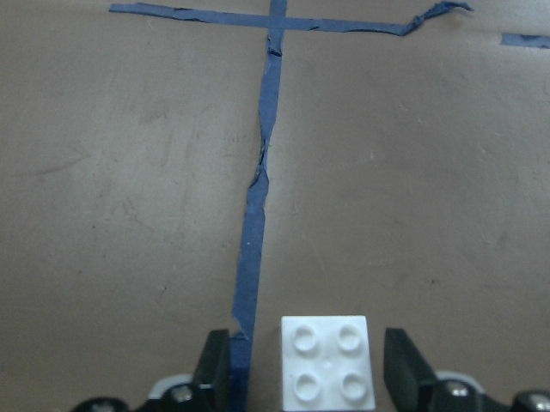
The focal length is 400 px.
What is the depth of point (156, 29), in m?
0.237
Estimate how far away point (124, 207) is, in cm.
18.7
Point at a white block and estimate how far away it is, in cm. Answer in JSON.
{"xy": [327, 375], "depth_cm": 13.8}
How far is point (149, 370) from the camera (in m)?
0.156
